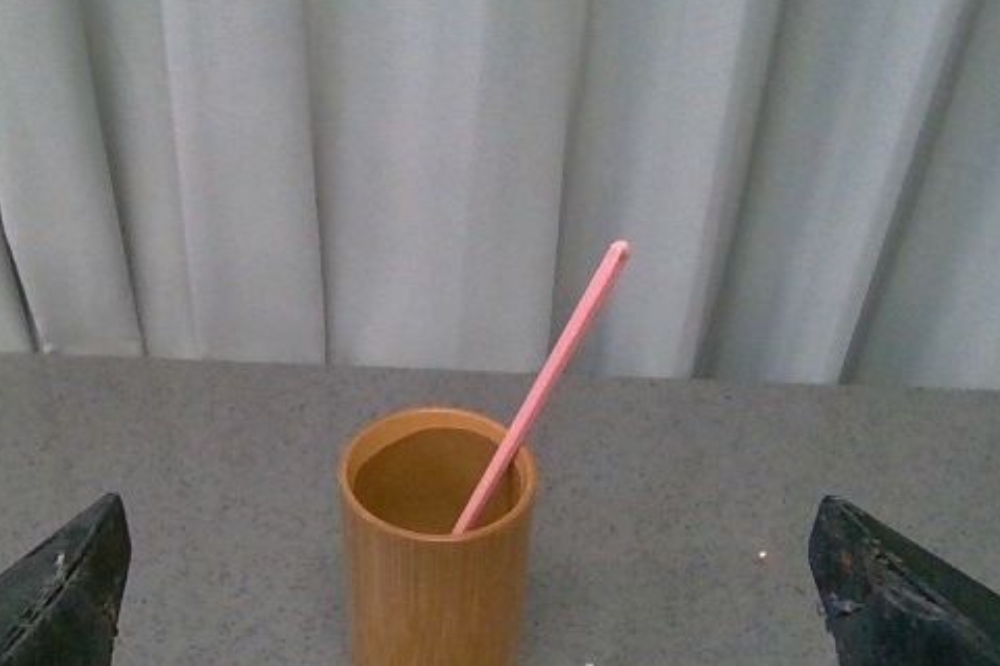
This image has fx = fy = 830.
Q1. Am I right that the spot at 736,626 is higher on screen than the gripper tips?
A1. no

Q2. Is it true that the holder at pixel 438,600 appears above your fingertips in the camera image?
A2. no

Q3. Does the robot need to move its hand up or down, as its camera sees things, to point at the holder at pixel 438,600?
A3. down

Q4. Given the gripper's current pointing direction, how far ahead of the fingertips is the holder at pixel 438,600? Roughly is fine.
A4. around 155 mm

